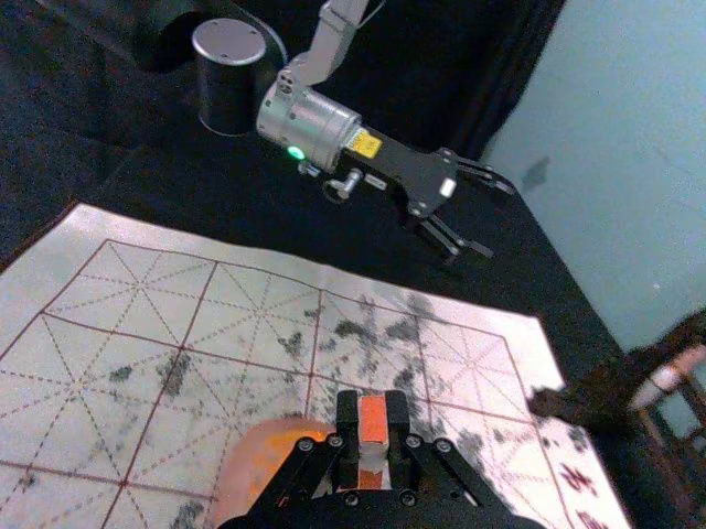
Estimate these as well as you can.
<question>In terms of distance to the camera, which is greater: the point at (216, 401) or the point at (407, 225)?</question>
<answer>The point at (407, 225).</answer>
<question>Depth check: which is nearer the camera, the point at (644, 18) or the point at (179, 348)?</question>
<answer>The point at (179, 348).</answer>
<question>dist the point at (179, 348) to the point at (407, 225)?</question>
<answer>About 198 millimeters.</answer>
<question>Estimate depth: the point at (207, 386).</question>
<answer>About 303 millimeters.</answer>
